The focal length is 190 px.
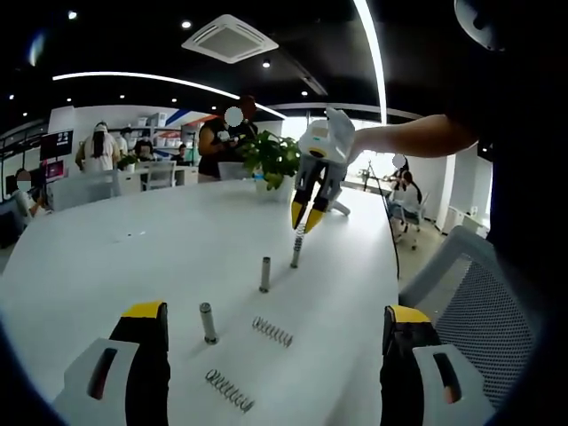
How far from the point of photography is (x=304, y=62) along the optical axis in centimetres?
270.4

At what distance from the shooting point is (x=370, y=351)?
16.9 centimetres

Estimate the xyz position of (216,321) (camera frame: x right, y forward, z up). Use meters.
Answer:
(-0.079, 0.204, -0.127)

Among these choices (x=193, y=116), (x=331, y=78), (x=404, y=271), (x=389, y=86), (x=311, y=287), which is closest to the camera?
(x=311, y=287)

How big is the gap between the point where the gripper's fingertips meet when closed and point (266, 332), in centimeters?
11.5

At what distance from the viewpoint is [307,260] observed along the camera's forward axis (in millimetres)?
382

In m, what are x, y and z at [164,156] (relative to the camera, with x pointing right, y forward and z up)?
(-3.033, 4.077, 1.697)

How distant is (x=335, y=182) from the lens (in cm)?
29.1

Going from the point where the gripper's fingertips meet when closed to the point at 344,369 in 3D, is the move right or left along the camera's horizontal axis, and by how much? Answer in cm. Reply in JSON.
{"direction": "right", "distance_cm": 6.7}

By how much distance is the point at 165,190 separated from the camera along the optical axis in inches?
36.48

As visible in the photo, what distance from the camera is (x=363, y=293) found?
28.2 cm

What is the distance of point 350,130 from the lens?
228 mm

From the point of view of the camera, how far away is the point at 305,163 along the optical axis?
0.308 metres

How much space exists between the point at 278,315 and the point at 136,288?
22.5 centimetres

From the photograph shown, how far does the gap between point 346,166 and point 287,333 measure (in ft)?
0.866

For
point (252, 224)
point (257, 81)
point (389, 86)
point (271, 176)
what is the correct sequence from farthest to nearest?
point (257, 81), point (389, 86), point (271, 176), point (252, 224)

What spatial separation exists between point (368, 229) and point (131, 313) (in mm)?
680

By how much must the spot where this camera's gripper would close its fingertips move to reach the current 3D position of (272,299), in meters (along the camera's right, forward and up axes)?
(-0.013, 0.144, -0.057)

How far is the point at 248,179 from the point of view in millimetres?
1529

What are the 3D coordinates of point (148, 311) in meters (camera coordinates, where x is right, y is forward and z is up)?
(-0.068, 0.072, -0.047)

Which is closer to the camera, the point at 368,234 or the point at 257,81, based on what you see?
the point at 368,234

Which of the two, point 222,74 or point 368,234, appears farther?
point 222,74

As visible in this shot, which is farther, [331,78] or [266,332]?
[331,78]

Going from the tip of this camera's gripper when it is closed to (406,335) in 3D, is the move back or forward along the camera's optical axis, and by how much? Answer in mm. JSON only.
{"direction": "back", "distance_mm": 53}

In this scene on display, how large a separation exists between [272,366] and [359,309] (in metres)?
0.159

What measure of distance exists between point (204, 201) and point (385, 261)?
704 mm

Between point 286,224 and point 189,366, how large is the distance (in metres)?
0.491
